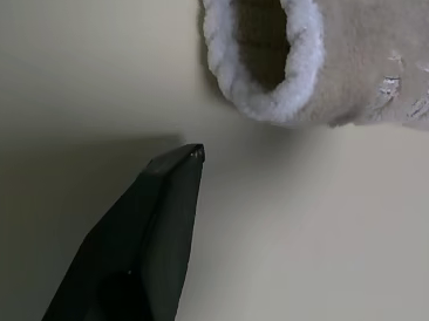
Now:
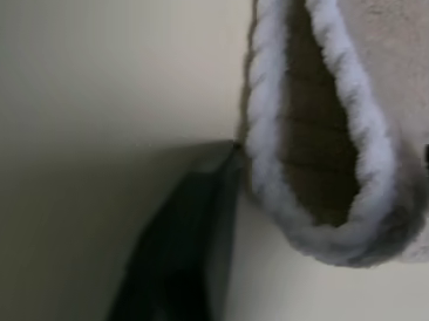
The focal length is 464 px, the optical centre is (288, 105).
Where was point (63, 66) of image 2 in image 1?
out of view
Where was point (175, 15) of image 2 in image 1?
out of view
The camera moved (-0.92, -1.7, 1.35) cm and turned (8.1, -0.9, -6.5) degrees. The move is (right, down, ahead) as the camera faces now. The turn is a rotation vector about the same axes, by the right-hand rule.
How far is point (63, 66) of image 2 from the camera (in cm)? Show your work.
Match in image 1: out of view, so can't triangulate
Depth by eye ≈ 10.6 cm
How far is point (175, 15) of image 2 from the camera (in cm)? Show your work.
Match in image 1: out of view, so can't triangulate
Depth by eye ≈ 12.5 cm
